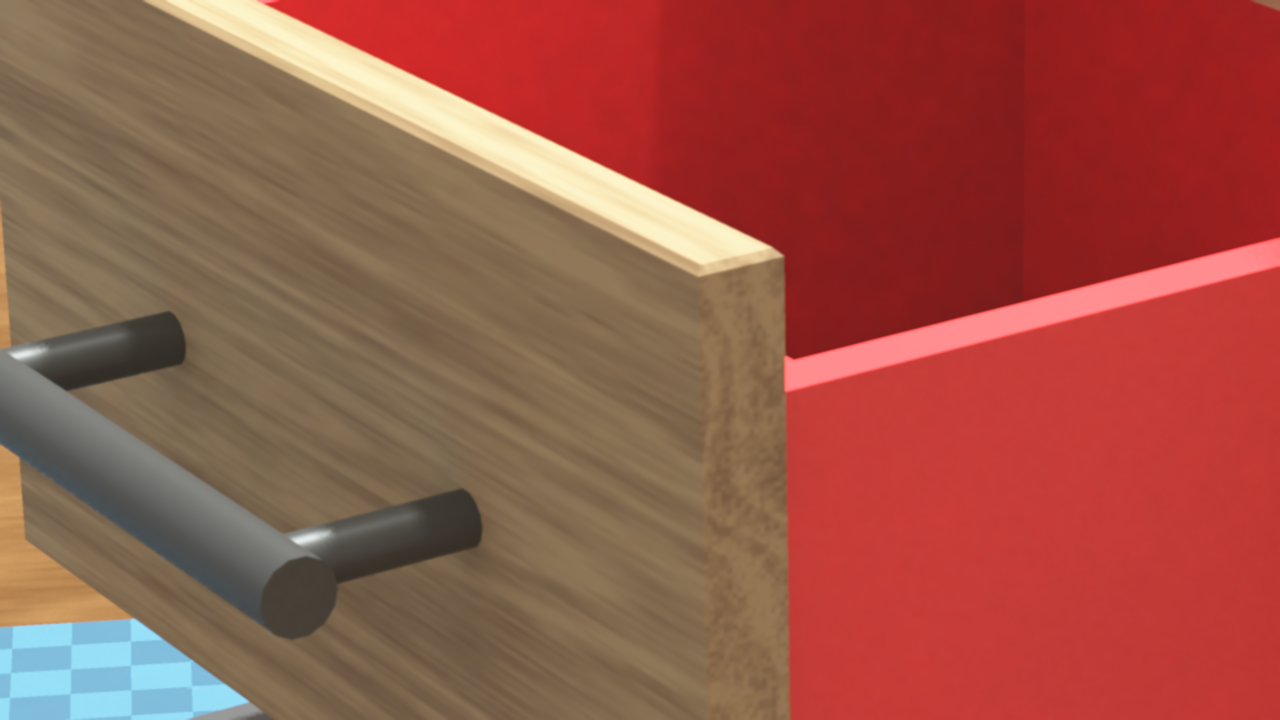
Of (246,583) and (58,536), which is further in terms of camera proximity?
(58,536)

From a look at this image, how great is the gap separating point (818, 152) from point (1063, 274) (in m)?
0.05

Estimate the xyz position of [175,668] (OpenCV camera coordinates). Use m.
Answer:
(-0.099, 0.066, 1.022)

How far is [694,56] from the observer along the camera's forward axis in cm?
77.4

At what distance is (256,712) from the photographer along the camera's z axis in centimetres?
76.9

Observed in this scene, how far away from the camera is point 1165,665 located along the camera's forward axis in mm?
616

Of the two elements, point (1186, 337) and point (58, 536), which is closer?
point (1186, 337)

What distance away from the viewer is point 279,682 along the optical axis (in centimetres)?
67.5

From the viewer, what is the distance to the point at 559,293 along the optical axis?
58.4 centimetres

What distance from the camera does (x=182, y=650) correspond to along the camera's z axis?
70.2 cm

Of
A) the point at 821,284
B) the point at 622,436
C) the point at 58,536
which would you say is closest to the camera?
the point at 622,436

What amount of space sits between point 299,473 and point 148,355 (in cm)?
3.4

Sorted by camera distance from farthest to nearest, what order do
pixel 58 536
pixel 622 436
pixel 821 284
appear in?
pixel 821 284 > pixel 58 536 > pixel 622 436

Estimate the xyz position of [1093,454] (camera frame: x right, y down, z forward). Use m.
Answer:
(0.057, 0.012, 0.599)

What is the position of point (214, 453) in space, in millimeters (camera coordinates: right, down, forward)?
(-60, 13, 678)

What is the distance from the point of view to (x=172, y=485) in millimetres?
615

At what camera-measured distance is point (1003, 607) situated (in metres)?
0.60

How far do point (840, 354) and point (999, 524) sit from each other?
0.105ft

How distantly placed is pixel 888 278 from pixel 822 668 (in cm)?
23.1

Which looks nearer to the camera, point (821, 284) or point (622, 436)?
point (622, 436)

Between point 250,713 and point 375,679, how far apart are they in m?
0.12

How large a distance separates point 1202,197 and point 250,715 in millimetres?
175

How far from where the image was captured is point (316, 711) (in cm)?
66.7
